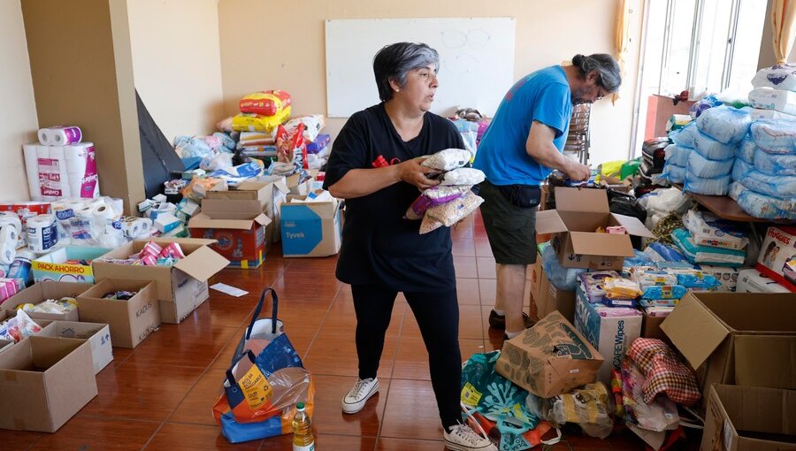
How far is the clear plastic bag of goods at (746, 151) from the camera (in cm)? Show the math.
Edge pixels: (749, 135), (744, 162)
Actual span: about 11.8 cm
Span in the image = sqrt((749 - 744)^2 + (162 - 135)^2) = 27 px
Focal length: about 580 px
Depth = focal length * actual span / span in the image = 580 * 11.8 / 27 = 253.5 cm
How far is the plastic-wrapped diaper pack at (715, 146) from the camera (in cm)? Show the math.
Edge pixels: (694, 139), (734, 156)
Actual span: about 19.5 cm
Span in the image = sqrt((734 - 694)^2 + (156 - 139)^2) = 43 px
Depth = focal length * actual span / span in the image = 580 * 19.5 / 43 = 263.0 cm
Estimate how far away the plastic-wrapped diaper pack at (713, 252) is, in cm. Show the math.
Edge pixels: (671, 237), (743, 263)
Actual span: about 33.9 cm
Span in the image = sqrt((743 - 671)^2 + (263 - 237)^2) = 77 px
Depth = focal length * actual span / span in the image = 580 * 33.9 / 77 = 255.4 cm
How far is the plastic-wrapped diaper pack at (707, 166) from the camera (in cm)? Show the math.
Edge pixels: (687, 162), (731, 171)
Actual span: about 20.0 cm
Span in the image = sqrt((731 - 687)^2 + (171 - 162)^2) = 45 px
Depth = focal length * actual span / span in the image = 580 * 20.0 / 45 = 257.8 cm
